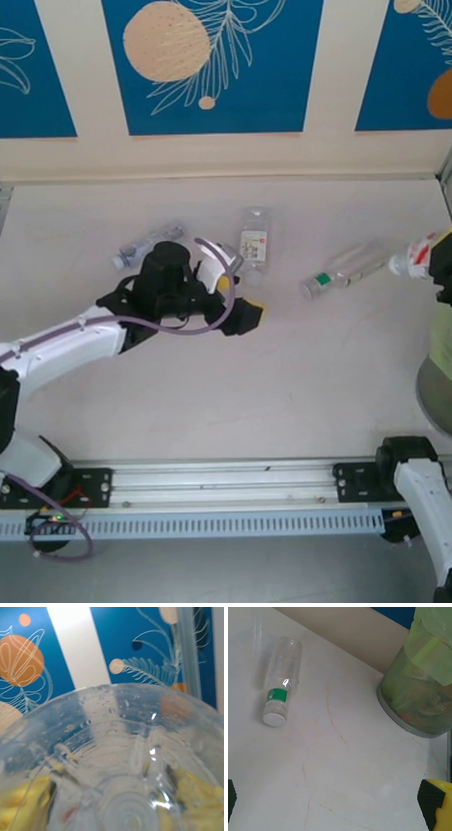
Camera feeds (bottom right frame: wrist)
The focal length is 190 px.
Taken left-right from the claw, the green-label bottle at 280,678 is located 8 centimetres to the left.
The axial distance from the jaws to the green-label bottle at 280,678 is 27 centimetres.
